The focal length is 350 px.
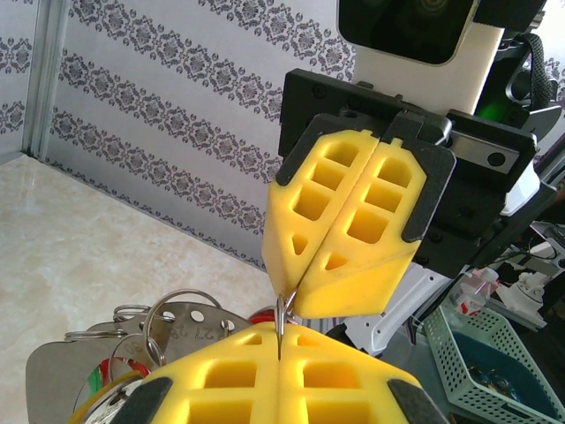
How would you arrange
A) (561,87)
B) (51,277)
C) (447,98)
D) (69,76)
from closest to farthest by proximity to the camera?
(447,98)
(51,277)
(561,87)
(69,76)

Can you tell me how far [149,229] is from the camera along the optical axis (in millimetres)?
758

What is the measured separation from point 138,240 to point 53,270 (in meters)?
0.174

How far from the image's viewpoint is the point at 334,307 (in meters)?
0.107

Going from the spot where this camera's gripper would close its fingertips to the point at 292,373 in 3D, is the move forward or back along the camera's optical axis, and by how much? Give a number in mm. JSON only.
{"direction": "back", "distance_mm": 27}

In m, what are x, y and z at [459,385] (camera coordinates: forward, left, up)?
(0.712, -0.379, -0.353)

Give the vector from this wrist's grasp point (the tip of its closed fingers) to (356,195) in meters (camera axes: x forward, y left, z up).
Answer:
(0.018, -0.025, 0.040)

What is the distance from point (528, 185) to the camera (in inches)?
14.94

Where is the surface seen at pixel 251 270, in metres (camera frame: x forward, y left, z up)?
(0.800, 0.058, -0.128)

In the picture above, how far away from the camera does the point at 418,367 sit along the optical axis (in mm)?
778

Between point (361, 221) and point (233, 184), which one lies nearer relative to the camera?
point (361, 221)

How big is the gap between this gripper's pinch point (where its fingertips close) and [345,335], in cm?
47.5

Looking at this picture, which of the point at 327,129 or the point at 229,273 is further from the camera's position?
the point at 229,273

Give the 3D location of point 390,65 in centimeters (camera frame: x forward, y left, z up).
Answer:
(14.0, -4.6, 6.0)

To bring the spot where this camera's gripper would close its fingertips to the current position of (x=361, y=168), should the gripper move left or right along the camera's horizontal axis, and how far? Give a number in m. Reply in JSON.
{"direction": "right", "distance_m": 0.028}

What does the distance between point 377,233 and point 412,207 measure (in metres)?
0.014

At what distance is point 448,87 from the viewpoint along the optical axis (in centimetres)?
13.5

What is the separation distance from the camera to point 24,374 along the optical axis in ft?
1.402

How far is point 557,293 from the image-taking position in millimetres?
1371

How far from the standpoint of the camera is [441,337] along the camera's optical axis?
0.823m

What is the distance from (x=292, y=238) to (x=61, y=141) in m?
0.904

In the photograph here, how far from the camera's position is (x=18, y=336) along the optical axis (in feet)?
1.513

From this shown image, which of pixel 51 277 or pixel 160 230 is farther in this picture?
pixel 160 230

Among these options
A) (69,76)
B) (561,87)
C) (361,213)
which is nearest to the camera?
(361,213)

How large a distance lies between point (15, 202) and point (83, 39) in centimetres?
36.0

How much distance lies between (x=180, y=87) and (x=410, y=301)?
60.4cm

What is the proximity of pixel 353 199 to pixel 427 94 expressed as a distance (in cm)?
6.6
